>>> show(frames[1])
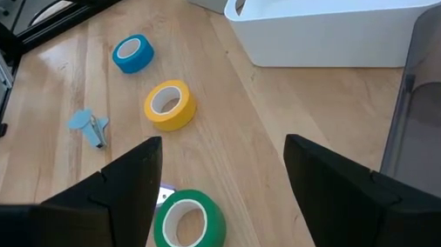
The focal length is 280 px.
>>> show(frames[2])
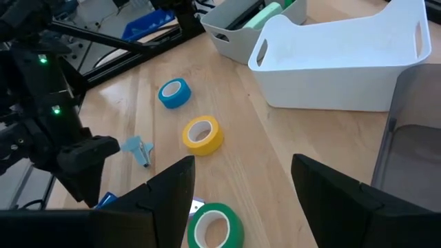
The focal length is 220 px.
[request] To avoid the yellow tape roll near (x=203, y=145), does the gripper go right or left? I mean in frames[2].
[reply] Right
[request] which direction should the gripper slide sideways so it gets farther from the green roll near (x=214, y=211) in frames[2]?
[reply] Right
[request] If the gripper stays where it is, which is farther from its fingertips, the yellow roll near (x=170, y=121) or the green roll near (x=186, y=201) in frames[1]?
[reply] The yellow roll
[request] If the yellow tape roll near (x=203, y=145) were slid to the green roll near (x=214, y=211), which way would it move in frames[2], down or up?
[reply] Down
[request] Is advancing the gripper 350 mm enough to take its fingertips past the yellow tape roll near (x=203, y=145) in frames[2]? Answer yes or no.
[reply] Yes
